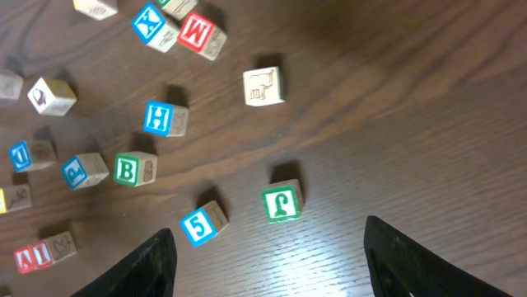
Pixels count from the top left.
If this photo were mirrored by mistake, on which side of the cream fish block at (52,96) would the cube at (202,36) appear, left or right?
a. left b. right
a
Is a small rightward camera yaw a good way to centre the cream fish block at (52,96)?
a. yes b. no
b
